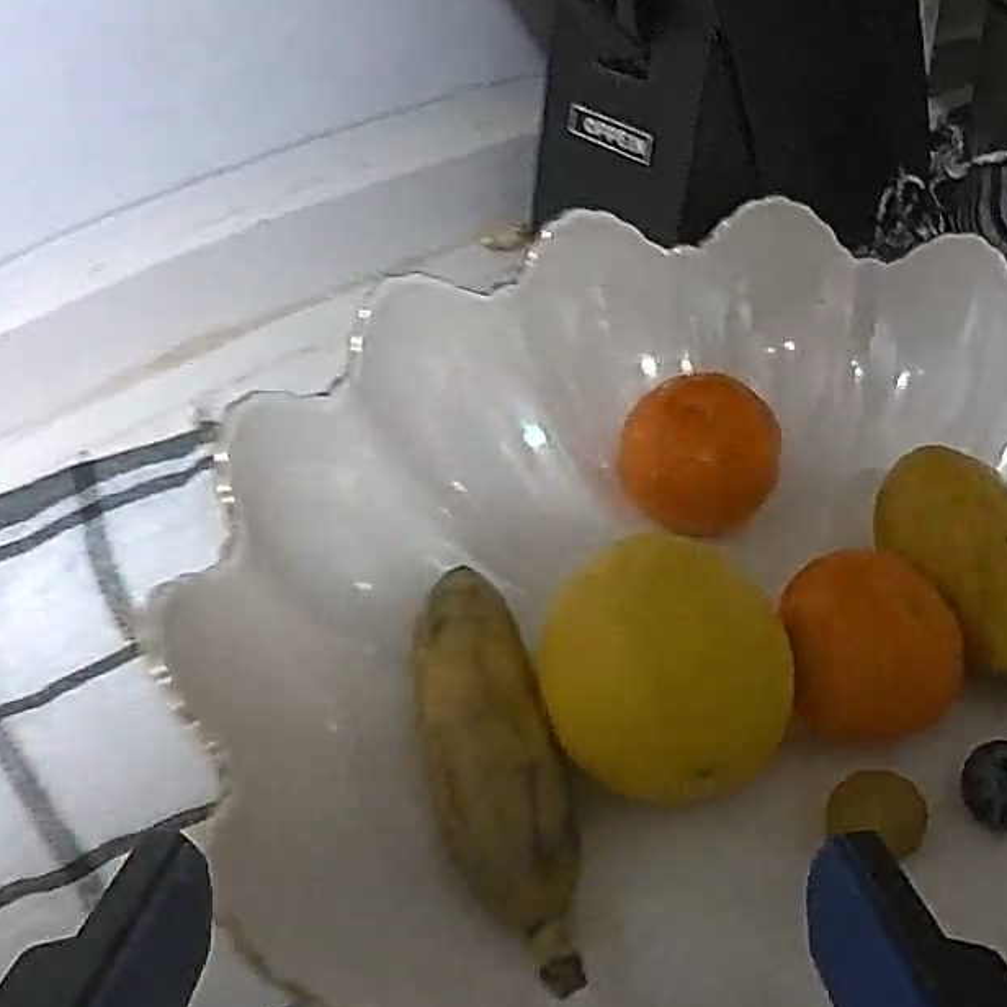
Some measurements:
Is the banana too wide for the fingers, given they open to 1.7 cm?
[1] Yes
[2] No
-> 1
Given that the white scalloped bowl at (358, 522) won't move, must the blueberry go left or right to reach it?
[1] left
[2] right
-> 1
Which way along the image's horizontal axis does the yellow lemon need to go to meet the blueberry? Choose left or right.
[1] left
[2] right
-> 2
